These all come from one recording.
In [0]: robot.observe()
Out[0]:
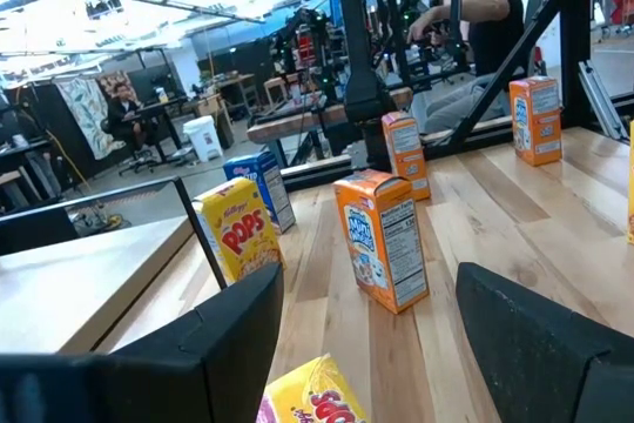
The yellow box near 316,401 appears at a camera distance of 0.14 metres.
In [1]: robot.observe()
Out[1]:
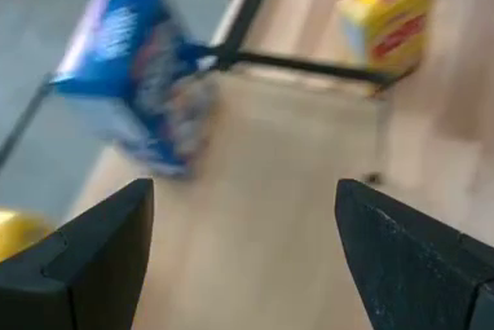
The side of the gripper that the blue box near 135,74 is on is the left.
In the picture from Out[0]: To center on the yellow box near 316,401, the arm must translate left.
